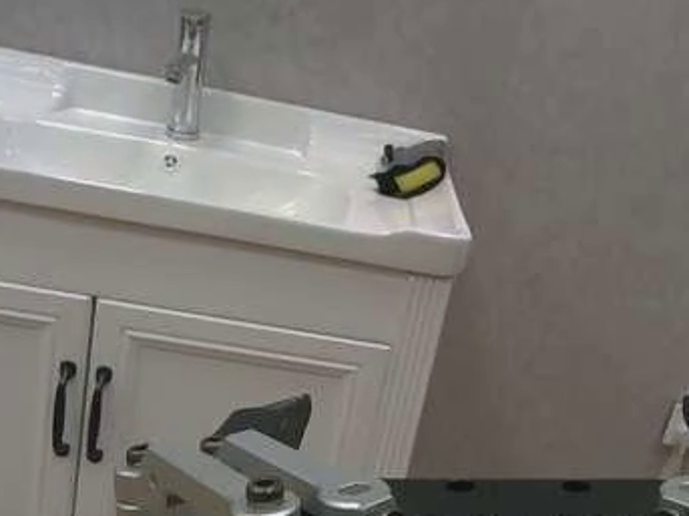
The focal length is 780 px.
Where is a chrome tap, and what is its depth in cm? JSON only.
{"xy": [185, 69], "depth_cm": 114.0}
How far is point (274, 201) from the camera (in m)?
1.141
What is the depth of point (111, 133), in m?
1.158
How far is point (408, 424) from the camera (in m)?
0.930
